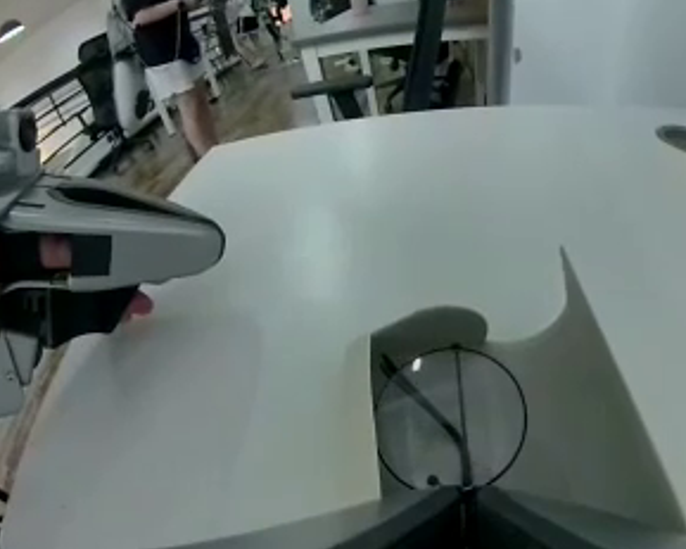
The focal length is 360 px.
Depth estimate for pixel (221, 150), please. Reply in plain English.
That's 42.3 cm.
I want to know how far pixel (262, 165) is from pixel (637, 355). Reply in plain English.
It's about 35.0 cm.
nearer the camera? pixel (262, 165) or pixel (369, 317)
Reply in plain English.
Pixel (369, 317) sits closer.
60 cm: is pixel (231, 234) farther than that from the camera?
no
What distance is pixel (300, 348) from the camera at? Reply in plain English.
Looks like 18.5 cm.
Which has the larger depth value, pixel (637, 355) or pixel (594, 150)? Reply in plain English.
pixel (594, 150)
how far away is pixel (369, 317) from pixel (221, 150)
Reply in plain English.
It comes to 32.6 cm.
